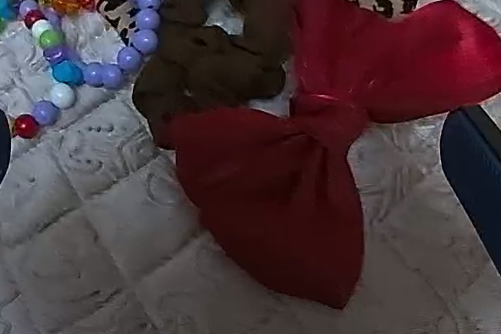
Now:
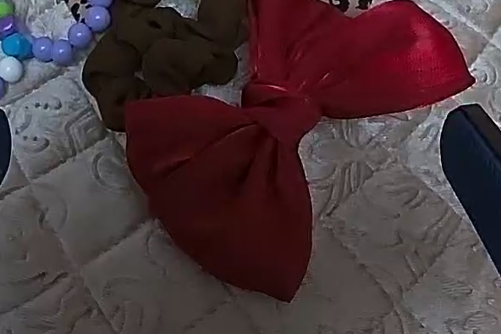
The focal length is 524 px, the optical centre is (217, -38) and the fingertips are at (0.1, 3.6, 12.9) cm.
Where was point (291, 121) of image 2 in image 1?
[339, 129]
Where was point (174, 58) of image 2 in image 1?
[220, 74]
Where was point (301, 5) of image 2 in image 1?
[345, 14]
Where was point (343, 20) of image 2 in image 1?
[386, 26]
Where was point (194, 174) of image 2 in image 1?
[241, 185]
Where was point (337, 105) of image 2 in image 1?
[383, 110]
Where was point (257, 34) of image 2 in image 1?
[302, 45]
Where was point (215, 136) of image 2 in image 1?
[261, 146]
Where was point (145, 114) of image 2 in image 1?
[189, 129]
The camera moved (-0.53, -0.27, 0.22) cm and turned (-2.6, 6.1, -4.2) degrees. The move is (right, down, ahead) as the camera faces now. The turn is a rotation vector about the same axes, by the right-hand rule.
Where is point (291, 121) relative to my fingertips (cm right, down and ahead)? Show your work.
Same point in image 1: (339, 129)
Lens distortion: too large to triangulate
Depth by eye ≈ 14.6 cm
Right of the camera ≈ 2.2 cm
Down from the camera ≈ 4.6 cm
From the fingertips = (right, down, depth) - fingertips = (2.2, 4.6, 14.6) - (0.1, 3.6, 12.9) = (2.1, 1.0, 1.7) cm
Between the fingers? maybe
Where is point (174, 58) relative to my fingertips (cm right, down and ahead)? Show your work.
Same point in image 1: (220, 74)
Lens distortion: small
Without the rotation = (220, 74) rotated by (2.6, -6.1, 4.2) degrees = (157, 48)
Parallax in x = 157 - 174 = -17 px
Pixels from centre = 157 - 217 = -60 px
Depth = (focal length × move right - pixels from centre × move ahead) / parallax = (524 × (-0.53) - (-60) × 0.22) / (-17) = (-277.72 - (-13.2)) / (-17) = -264.52 / (-17) = 15.6 cm
Right of the camera = (x - centre x) × depth / focal length = (174 - 217) × 15.6 / 524 = -1.3 cm
Down from the camera = (y - centre y) × depth / focal length = (58 - (-38)) × 15.6 / 524 = 2.9 cm
From the fingertips = (right, down, depth) - fingertips = (-1.3, 2.9, 15.6) - (0.1, 3.6, 12.9) = (-1.4, -0.7, 2.7) cm
Between the fingers? no
